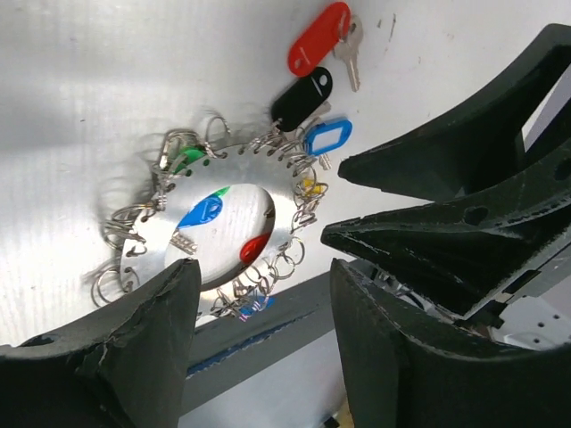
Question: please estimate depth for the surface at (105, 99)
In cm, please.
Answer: Approx. 16.8 cm.

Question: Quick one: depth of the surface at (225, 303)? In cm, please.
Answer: Approx. 30.6 cm.

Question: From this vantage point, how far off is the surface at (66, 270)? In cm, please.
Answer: Approx. 19.4 cm.

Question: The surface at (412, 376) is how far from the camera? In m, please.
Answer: Approx. 0.065 m.

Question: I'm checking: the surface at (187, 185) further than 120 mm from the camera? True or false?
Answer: True.

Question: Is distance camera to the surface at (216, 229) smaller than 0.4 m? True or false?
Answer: True.

